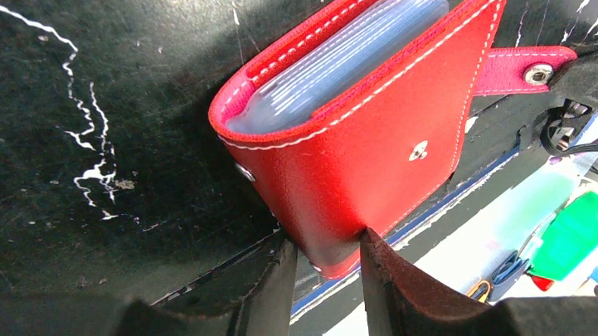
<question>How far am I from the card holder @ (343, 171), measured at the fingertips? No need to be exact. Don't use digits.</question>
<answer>six centimetres</answer>
